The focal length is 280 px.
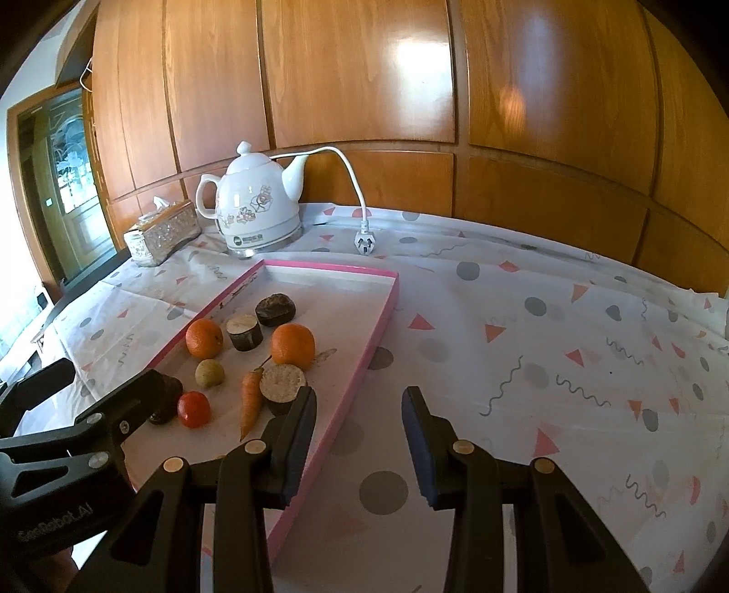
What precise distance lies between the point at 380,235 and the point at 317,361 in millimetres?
295

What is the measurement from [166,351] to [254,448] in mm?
223

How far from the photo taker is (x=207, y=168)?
598 millimetres

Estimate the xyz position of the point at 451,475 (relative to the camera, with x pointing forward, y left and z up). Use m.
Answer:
(0.067, -0.026, -0.044)

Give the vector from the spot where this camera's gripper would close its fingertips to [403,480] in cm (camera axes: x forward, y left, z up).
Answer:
(3.2, -2.9, -7.0)

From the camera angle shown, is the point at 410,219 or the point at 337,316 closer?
the point at 337,316

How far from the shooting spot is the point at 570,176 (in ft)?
1.062

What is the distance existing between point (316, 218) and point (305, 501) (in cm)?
48.7

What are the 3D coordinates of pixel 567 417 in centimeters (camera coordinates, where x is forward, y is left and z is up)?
(18.1, -18.1, -8.5)

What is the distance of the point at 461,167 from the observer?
40.7cm

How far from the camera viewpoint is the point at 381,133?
1.363 ft

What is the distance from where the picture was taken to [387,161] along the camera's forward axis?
1.469 feet

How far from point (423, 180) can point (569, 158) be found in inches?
10.61

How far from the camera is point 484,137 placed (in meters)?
0.354

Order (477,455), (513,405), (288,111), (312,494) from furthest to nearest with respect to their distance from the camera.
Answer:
(288,111), (513,405), (312,494), (477,455)

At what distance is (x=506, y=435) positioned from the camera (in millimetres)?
179

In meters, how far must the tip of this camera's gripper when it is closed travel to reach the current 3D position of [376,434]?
0.078

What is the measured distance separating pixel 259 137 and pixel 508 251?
55.0 centimetres

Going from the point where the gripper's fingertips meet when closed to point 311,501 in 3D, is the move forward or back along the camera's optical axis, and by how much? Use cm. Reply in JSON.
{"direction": "forward", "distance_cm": 2.2}

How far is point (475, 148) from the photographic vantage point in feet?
1.233

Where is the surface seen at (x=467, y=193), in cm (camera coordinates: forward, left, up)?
(42.8, -19.2, 21.8)

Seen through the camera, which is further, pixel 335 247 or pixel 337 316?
pixel 335 247

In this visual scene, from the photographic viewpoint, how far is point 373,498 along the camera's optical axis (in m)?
0.152

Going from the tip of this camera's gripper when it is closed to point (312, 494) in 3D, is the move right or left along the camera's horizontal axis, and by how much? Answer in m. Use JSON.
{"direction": "left", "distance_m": 0.031}

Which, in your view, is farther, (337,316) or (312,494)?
(337,316)

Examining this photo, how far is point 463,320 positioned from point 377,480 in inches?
7.41

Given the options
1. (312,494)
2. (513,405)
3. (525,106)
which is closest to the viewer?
(312,494)
